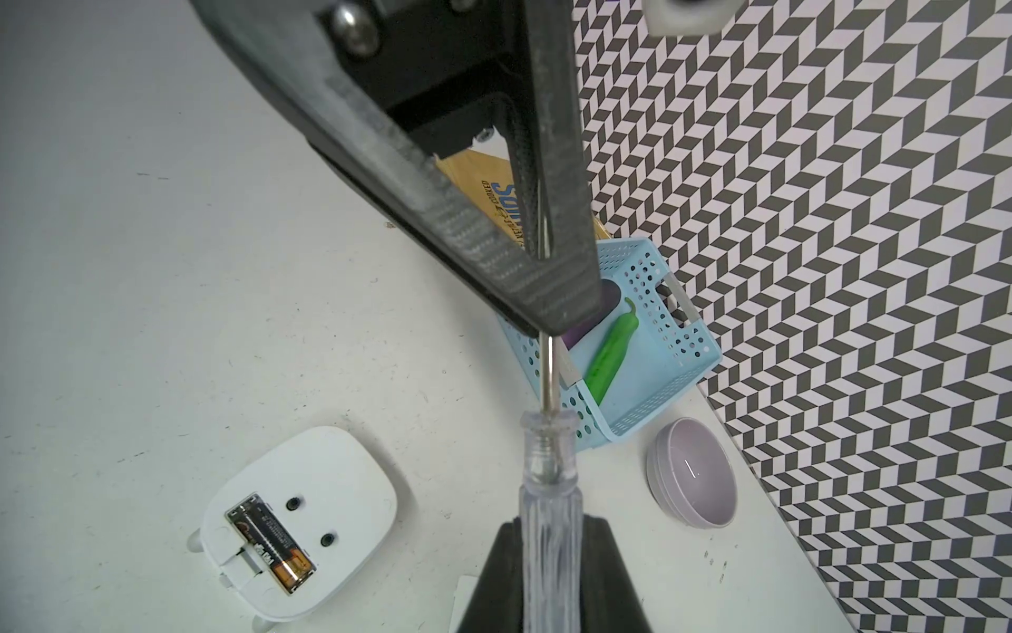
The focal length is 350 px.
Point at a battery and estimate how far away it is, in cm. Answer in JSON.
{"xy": [270, 539], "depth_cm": 21.7}
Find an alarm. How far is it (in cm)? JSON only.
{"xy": [301, 515], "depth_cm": 23.0}
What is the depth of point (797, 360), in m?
0.494
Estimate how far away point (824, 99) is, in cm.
41.7
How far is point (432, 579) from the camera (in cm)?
27.4
